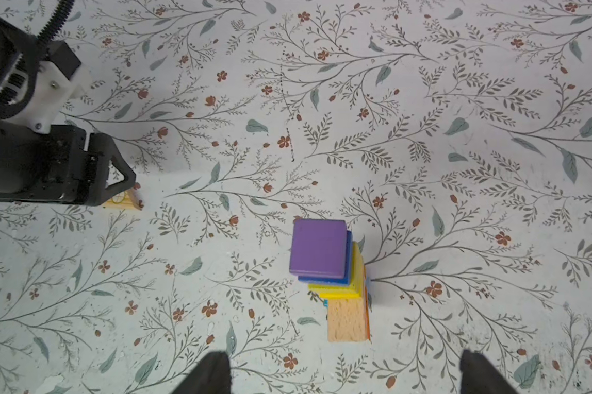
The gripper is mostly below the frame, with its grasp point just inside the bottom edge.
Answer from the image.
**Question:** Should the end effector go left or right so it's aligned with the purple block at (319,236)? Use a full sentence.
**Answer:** To line up with the purple block at (319,236), the gripper must shift left.

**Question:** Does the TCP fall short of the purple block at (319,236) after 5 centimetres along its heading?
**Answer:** yes

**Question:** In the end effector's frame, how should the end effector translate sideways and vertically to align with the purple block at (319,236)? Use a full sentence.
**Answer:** The alignment correction needed for the purple block at (319,236) in the gripper's own frame is 1.2 centimetres left and 2.9 centimetres down.

